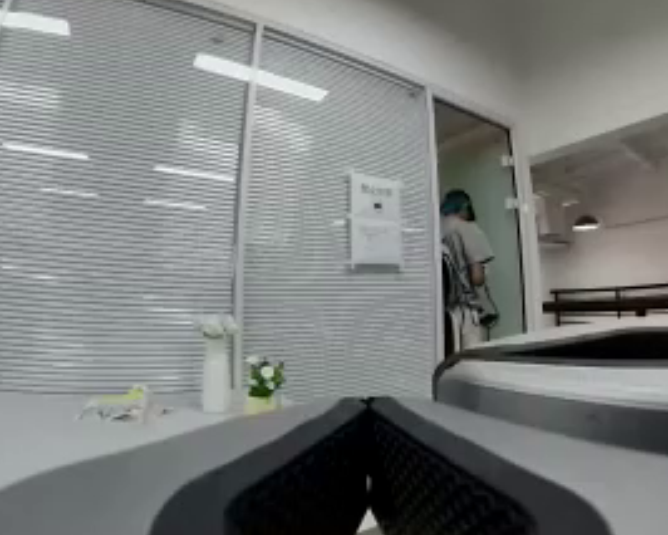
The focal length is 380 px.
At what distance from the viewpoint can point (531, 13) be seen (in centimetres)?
253.7

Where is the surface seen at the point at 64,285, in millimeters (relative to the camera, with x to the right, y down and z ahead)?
(-989, 92, 1253)

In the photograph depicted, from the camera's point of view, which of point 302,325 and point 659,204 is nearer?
point 302,325

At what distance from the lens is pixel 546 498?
5.5cm

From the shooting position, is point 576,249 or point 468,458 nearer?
point 468,458

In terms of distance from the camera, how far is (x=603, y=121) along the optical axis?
2130 mm

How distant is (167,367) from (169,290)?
301 mm

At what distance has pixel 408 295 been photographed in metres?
2.044

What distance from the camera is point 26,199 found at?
46.70 inches

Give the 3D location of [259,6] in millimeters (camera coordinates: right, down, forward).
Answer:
(-414, -1344, 1660)

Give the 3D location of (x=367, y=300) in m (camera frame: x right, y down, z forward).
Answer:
(0.170, 0.168, 1.909)

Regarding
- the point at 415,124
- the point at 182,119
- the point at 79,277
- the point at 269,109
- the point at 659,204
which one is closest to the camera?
the point at 79,277

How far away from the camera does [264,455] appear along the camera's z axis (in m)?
0.081

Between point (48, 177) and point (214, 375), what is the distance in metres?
0.961

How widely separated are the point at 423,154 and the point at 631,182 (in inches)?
126.77

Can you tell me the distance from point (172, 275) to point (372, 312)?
97.6 centimetres

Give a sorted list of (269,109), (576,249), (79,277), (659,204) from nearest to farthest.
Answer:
(79,277) < (269,109) < (659,204) < (576,249)

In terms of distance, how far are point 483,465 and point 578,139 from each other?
9.855 ft

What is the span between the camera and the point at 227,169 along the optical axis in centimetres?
157.5

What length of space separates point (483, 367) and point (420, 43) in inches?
105.17

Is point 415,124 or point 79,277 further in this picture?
point 415,124

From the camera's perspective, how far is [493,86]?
2588 millimetres

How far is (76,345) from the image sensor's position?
4.153ft
